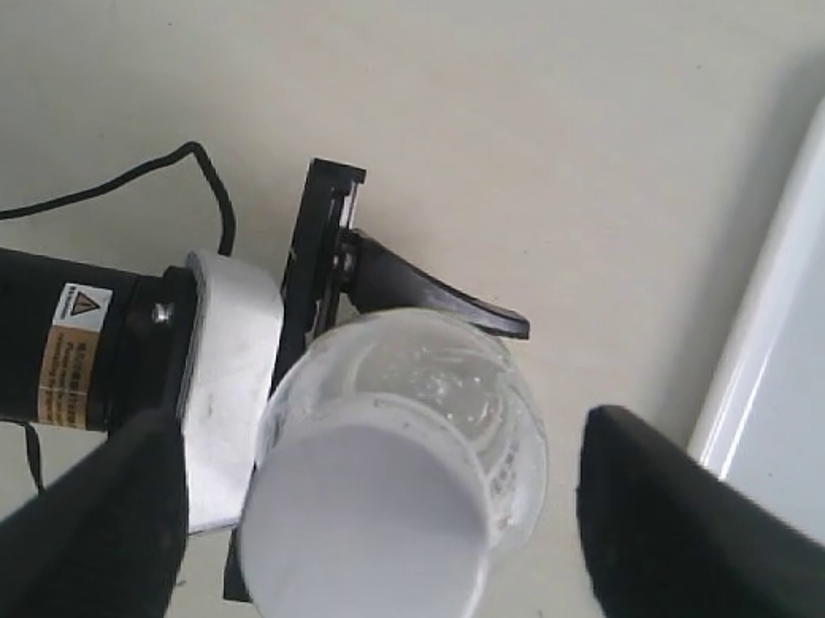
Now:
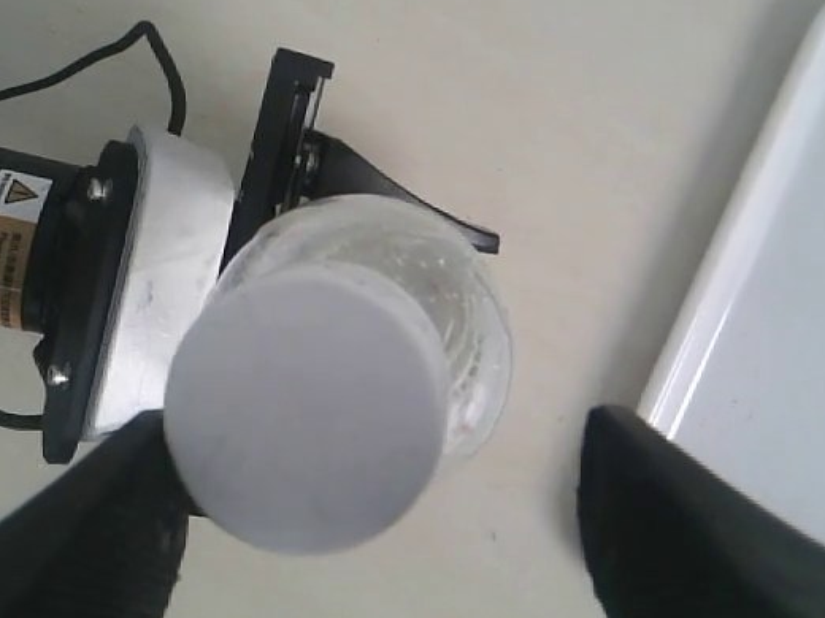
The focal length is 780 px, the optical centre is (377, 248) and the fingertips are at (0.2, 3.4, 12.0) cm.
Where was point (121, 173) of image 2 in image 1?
[182, 300]
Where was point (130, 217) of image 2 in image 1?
[191, 339]
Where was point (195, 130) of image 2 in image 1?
[243, 241]
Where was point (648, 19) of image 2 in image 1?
[660, 107]
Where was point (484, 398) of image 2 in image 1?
[526, 498]
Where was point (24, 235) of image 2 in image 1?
[88, 344]
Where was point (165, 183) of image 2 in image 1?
[222, 306]
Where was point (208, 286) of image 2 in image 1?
[262, 397]
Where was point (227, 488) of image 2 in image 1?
[294, 615]
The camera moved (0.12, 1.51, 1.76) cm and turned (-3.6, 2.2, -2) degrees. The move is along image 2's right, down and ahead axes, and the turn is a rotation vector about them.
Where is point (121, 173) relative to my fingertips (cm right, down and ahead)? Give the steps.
In image 1: (182, 300)
Lens distortion: small
Without the rotation = (182, 300) rotated by (3.6, -2.2, 2) degrees = (149, 244)
Disparity in y = 244 - 173 = 71 px
Pixels from centre = 244 - 248 = -4 px
Depth = (focal length · move down - pixels from centre · move ahead) / disparity = (780 · 1.51 - (-4) · 1.76) / 71 = (1177.8 - (-7.04)) / 71 = 1184.84 / 71 = 16.7 cm
Right of the camera = (x - centre x) · depth / focal length = (121 - 377) · 16.7 / 780 = -5.5 cm
Down from the camera = (y - centre y) · depth / focal length = (173 - 248) · 16.7 / 780 = -1.6 cm
From the fingertips = (right, down, depth) - fingertips = (-5.5, -1.6, 16.7) - (0.2, 3.4, 12.0) = (-5.7, -5.0, 4.7) cm
Between the fingers? no
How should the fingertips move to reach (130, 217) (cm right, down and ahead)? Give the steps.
In image 1: (191, 339)
Lens distortion: small
Without the rotation = (191, 339) rotated by (3.6, -2.2, 2) degrees = (158, 283)
Disparity in y = 283 - 217 = 66 px
Pixels from centre = 283 - 248 = 35 px
Depth = (focal length · move down - pixels from centre · move ahead) / disparity = (780 · 1.51 - 35 · 1.76) / 66 = (1177.8 - 61.6) / 66 = 1116.2 / 66 = 16.9 cm
Right of the camera = (x - centre x) · depth / focal length = (130 - 377) · 16.9 / 780 = -5.4 cm
Down from the camera = (y - centre y) · depth / focal length = (217 - 248) · 16.9 / 780 = -0.7 cm
From the fingertips = (right, down, depth) - fingertips = (-5.4, -0.7, 16.9) - (0.2, 3.4, 12.0) = (-5.6, -4.1, 4.9) cm
Between the fingers? no
